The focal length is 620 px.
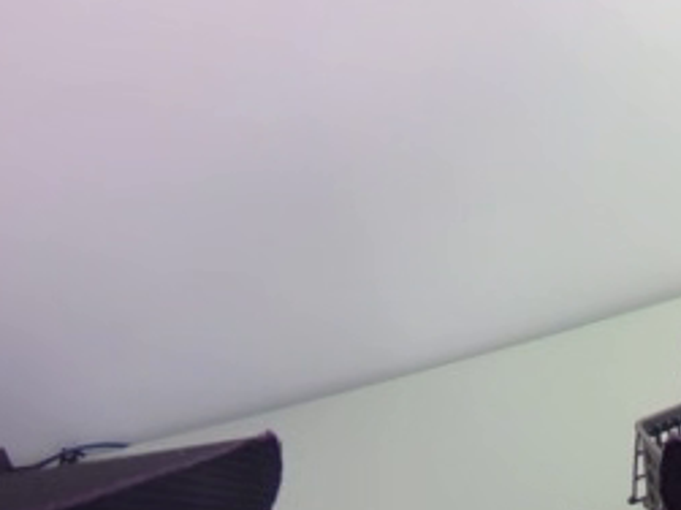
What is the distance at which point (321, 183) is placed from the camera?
29.51 inches

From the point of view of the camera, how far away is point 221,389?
795 millimetres

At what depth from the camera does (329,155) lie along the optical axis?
744 millimetres

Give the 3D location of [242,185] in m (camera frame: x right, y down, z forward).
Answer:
(-0.121, -0.085, 0.749)

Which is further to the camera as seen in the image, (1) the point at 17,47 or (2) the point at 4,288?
(2) the point at 4,288

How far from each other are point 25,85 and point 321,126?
40.4cm

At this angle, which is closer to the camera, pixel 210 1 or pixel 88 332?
pixel 210 1

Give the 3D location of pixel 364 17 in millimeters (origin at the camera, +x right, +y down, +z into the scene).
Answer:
(20, -289, 712)

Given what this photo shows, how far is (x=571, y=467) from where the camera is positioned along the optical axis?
19.08 inches

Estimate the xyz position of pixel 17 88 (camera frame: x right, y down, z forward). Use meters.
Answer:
(-0.437, -0.221, 0.718)

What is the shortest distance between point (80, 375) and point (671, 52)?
0.921 m

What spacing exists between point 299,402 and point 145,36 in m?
0.507

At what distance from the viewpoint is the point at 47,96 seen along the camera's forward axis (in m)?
0.722

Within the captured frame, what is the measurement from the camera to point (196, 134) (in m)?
0.736

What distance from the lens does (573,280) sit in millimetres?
779

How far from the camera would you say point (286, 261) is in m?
0.767

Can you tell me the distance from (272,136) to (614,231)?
46.3 centimetres

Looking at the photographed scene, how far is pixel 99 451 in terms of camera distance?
796 mm

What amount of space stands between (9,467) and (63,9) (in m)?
0.612

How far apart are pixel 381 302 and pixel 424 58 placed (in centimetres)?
31.0
